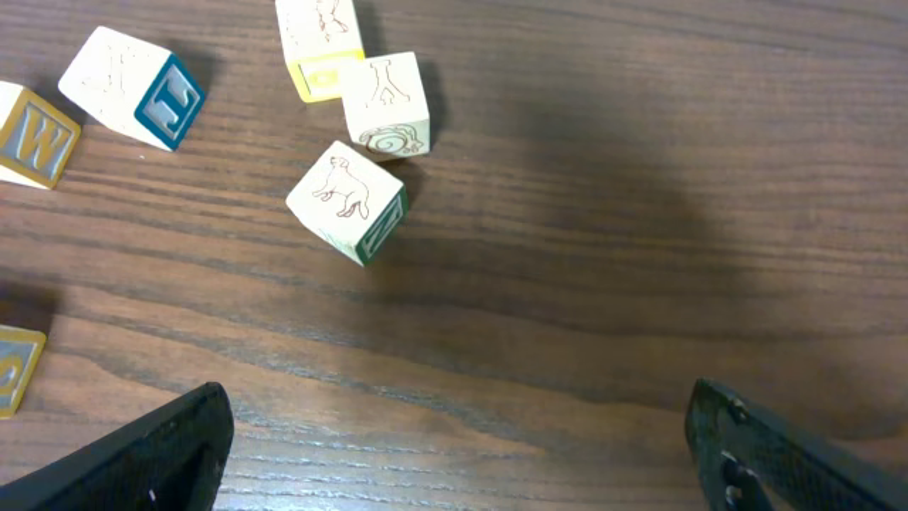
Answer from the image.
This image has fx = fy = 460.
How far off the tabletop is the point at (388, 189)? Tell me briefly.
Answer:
Measured up from the tabletop, the point at (388, 189) is at 3.0 centimeters.
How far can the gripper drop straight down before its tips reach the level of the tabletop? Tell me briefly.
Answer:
The fingertips are 8.0 centimeters off the tabletop.
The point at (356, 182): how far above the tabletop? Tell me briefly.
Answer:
Measured up from the tabletop, the point at (356, 182) is at 3.0 centimeters.
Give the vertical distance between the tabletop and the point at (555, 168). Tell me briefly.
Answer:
Measured up from the tabletop, the point at (555, 168) is at 0.0 centimeters.
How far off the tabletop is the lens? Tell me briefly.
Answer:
The lens's height over the tabletop is 18.0 centimeters.
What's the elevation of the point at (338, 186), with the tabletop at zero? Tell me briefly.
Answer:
Measured up from the tabletop, the point at (338, 186) is at 3.0 centimeters.
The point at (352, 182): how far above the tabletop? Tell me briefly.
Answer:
Measured up from the tabletop, the point at (352, 182) is at 3.0 centimeters.
